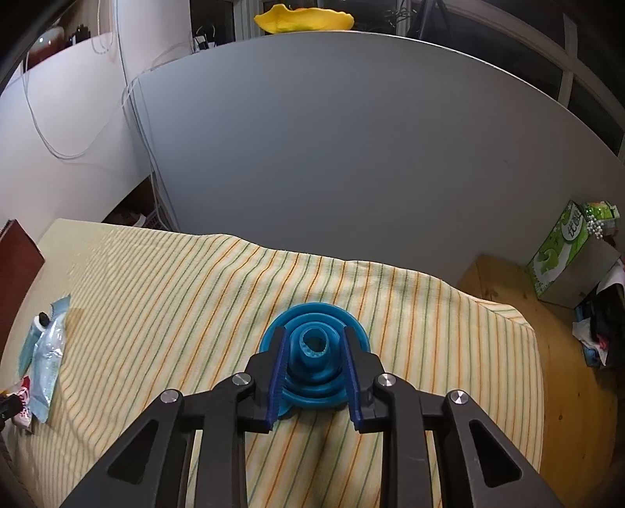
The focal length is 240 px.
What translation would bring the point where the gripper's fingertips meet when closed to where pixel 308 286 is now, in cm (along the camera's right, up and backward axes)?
(-0.4, 2.7, -3.0)

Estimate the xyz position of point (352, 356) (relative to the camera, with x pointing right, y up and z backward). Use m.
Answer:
(0.016, -0.034, -0.091)

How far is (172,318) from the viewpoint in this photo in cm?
14.4

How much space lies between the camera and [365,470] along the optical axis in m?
0.089

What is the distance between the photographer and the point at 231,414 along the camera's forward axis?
5.8cm

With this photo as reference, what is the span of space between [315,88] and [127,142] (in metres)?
0.530

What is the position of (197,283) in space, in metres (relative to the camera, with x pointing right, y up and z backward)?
(-0.085, -0.009, -0.162)

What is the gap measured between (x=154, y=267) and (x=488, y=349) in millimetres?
264

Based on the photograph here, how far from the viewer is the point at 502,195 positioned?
1.227 ft

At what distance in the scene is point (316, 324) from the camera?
122mm

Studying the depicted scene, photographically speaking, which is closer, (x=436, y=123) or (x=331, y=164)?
(x=436, y=123)

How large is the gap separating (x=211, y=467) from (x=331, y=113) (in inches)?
18.87

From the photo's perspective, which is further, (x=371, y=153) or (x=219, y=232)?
(x=219, y=232)

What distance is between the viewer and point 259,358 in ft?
0.294

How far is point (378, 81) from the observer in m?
0.304

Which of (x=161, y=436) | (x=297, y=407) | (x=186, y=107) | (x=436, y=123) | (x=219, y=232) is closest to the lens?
(x=161, y=436)

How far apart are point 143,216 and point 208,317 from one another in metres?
0.694

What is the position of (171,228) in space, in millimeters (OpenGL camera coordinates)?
(-514, 157, -756)

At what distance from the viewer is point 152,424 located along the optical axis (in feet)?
0.162

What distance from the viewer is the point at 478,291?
46.4cm

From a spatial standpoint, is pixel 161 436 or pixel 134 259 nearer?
pixel 161 436

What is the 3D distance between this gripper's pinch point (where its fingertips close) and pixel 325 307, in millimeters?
18

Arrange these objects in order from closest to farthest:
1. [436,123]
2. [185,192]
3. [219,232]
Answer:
[436,123], [185,192], [219,232]

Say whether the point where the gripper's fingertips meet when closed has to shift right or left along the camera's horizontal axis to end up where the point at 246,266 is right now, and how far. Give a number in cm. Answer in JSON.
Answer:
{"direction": "left", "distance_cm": 5.0}

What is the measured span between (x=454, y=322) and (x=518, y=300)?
474 mm

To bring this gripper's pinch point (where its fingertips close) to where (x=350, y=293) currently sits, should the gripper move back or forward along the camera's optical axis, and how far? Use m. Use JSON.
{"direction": "forward", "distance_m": 0.027}

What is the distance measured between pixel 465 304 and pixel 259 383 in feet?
0.484
